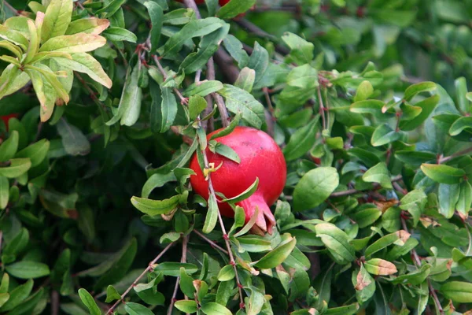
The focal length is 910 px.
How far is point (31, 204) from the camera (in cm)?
88.0
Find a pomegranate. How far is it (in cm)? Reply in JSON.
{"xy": [245, 175], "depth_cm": 72.9}
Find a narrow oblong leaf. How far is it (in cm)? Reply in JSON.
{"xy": [315, 187], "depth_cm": 78.8}
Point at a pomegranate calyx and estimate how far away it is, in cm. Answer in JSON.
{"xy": [262, 214], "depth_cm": 72.1}
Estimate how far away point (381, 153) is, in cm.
83.5
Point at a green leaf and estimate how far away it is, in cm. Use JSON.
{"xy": [74, 43], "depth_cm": 69.4}
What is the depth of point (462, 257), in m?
0.76
